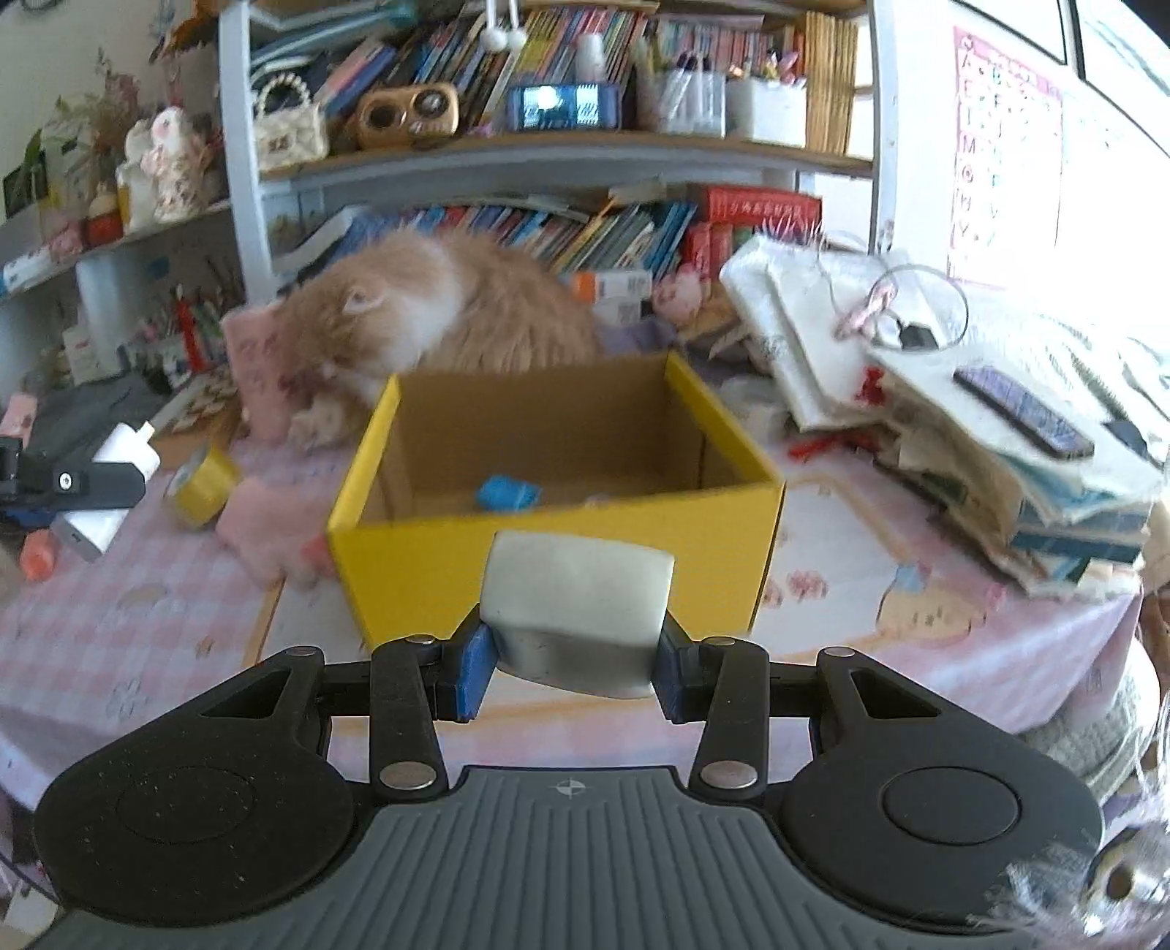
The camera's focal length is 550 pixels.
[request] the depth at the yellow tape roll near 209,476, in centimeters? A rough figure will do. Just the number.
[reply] 42
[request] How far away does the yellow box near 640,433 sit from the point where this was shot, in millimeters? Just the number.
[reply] 476
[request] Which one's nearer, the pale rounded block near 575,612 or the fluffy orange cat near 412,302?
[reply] pale rounded block
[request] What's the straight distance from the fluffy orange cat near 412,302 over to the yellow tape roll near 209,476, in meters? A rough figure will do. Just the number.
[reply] 0.26
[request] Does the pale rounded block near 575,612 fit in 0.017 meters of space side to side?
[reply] no
